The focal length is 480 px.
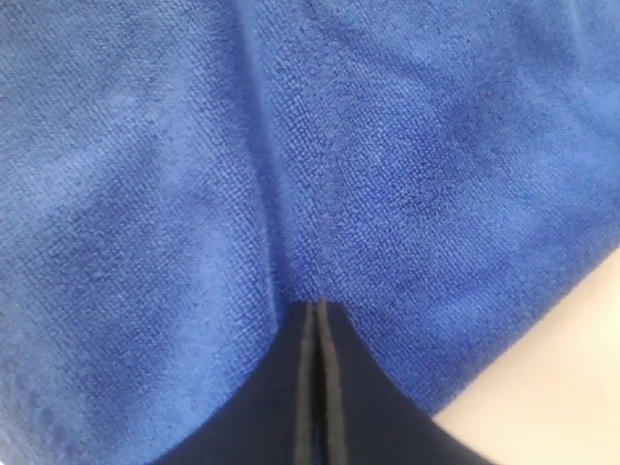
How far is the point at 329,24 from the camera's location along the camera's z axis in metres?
0.126

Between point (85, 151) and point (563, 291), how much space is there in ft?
0.426

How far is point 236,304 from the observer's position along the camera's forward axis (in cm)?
11.5

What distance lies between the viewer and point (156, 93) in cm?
12.2

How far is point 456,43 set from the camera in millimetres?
135

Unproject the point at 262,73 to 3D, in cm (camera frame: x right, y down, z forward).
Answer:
(-1.2, -3.5, 12.2)

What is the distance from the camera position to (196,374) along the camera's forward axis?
0.113 metres

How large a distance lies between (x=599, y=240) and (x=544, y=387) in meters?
0.044

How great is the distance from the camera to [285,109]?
121 millimetres

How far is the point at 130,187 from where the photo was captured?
116 mm

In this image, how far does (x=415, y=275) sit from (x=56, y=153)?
0.308 feet

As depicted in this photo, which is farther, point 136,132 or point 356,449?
point 136,132

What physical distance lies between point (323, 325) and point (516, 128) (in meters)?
0.082

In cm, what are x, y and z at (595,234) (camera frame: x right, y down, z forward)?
(8.0, 0.7, 13.4)

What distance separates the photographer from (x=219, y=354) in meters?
0.113

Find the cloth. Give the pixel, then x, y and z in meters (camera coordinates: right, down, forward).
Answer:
(339, 146), at (0.008, -0.017, 0.124)

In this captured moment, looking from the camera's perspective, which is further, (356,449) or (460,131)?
(460,131)

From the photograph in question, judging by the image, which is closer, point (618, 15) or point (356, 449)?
point (356, 449)
